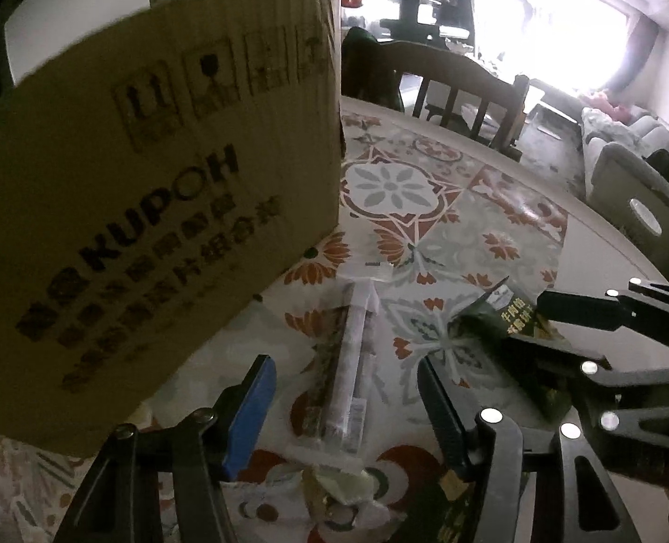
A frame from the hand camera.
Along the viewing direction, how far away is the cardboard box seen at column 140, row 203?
The camera is 2.9 in from the cardboard box seen at column 140, row 203.
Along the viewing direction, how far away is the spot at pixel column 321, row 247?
The camera is 7.2 in from the spot at pixel column 321, row 247.
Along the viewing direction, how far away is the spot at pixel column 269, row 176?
The camera is 4.5 in from the spot at pixel column 269, row 176.
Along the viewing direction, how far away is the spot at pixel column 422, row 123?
The camera is 11.4 in from the spot at pixel column 422, row 123.
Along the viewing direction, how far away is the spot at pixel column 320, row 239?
The camera is 7.1 in from the spot at pixel column 320, row 239.
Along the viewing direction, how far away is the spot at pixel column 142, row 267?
The camera is 3.4 in from the spot at pixel column 142, row 267.
